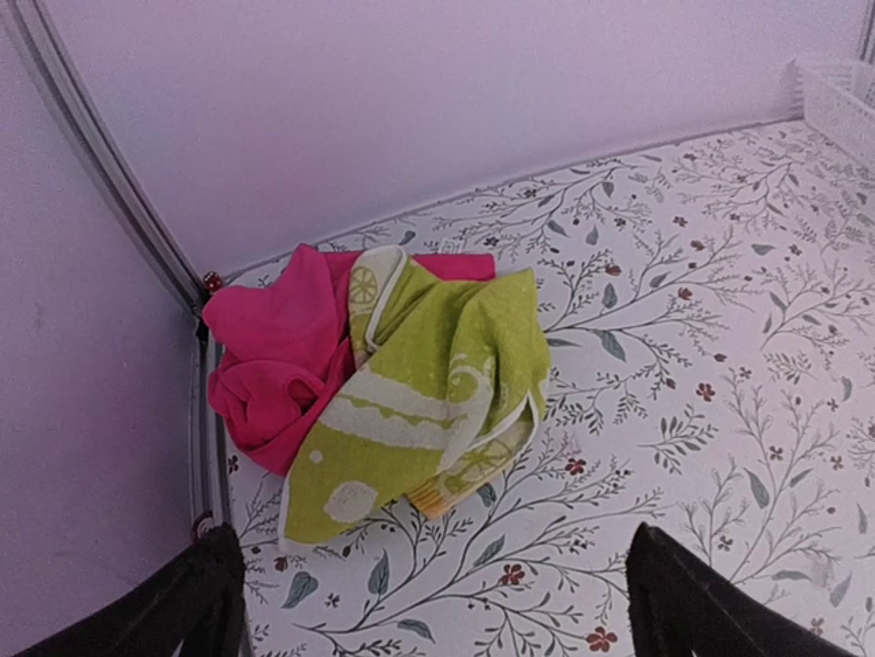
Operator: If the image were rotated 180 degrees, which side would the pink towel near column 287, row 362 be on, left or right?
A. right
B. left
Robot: A
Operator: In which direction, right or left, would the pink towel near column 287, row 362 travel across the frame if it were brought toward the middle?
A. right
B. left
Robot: A
